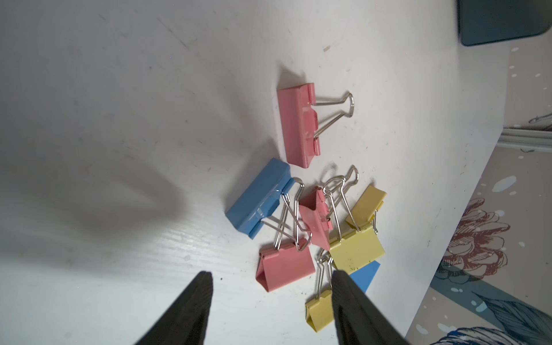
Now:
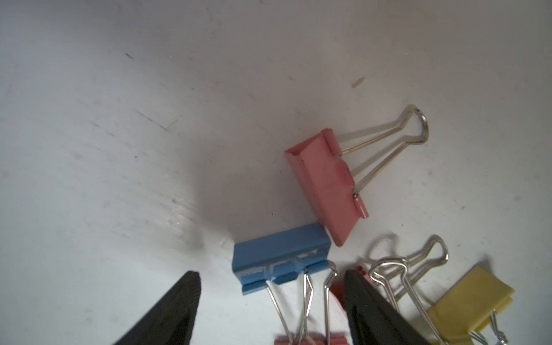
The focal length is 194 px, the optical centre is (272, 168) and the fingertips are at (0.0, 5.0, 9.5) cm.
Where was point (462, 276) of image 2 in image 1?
[363, 192]
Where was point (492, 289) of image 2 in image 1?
[376, 195]
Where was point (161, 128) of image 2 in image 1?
[181, 43]
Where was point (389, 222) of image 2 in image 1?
[333, 155]
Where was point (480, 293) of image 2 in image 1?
[371, 200]
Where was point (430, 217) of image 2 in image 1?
[352, 152]
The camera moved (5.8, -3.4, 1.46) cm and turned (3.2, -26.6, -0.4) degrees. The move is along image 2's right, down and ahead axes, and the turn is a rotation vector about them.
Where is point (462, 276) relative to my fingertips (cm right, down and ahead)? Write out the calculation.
In image 1: (363, 192)
Lens distortion: small
Without the rotation = (363, 192) rotated by (-3.2, 26.6, 0.4) degrees = (520, 219)
Parallax in x = 520 − 462 = 58 px
Pixels from centre = 520 − 272 = 248 px
Depth = (focal length × move right − pixels from centre × move ahead) ÷ parallax = (194 × 5.8 − 248 × 1.46) ÷ 58 = (1125.2 − 362.08) ÷ 58 = 763.12 ÷ 58 = 13.2 cm
Right of the camera ≈ 13.0 cm
Down from the camera ≈ 6.9 cm
From the fingertips = (right, down, depth) − fingertips = (13.0, 6.9, 13.2) − (0.0, 5.0, 9.5) = (13.0, 1.9, 3.7) cm
Between the fingers? no
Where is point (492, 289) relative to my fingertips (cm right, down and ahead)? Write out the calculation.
In image 1: (376, 195)
Lens distortion: small
Without the rotation = (376, 195) rotated by (-3.2, 26.6, 0.4) degrees = (550, 225)
Parallax in y = 225 − 289 = -64 px
Pixels from centre = 225 − 168 = 57 px
Depth = (focal length × move down − pixels from centre × move ahead) ÷ parallax = (194 × (-3.4) − 57 × 1.46) ÷ (-64) = (-659.6 − 83.22) ÷ (-64) = -742.82 ÷ (-64) = 11.6 cm
Right of the camera ≈ 13.2 cm
Down from the camera ≈ 6.8 cm
From the fingertips = (right, down, depth) − fingertips = (13.2, 6.8, 11.6) − (0.0, 5.0, 9.5) = (13.2, 1.8, 2.1) cm
Between the fingers? no
